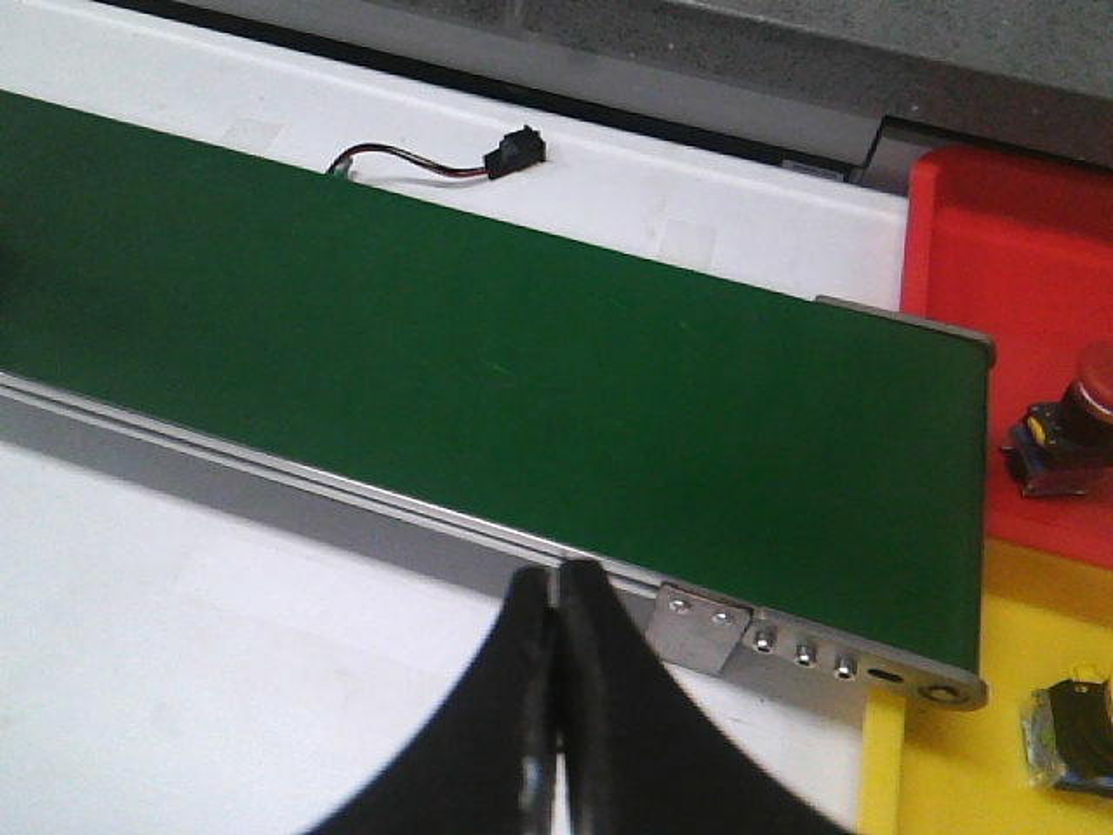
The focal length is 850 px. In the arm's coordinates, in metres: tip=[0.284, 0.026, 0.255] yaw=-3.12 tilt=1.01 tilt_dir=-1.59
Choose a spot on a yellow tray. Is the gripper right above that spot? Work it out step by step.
Yellow tray: at (957, 778)
Going straight down, the gripper lands: below the picture
Error right in the picture: about 0.163 m
Error up in the picture: about 0.039 m
Picture right, in the arm's axes = (cos(yaw), sin(yaw)) = (cos(-3.12), sin(-3.12)) = (-1.000, -0.022)
Picture up, in the arm's axes = (-sin(yaw), cos(yaw)) = (0.022, -1.000)
Move = error right * picture right + error up * picture up = 0.163 * (-1.000, -0.022) + 0.039 * (0.022, -1.000) = (-0.162, -0.043) m
Goal = tip + move = (0.284, 0.026) + (-0.162, -0.043) = (0.122, -0.017) m
Distance to move = sqrt((-0.162)^2 + (-0.043)^2) = 0.168 m
Lined up (within 0.02 m)? 0.168 >= 0.02, so no
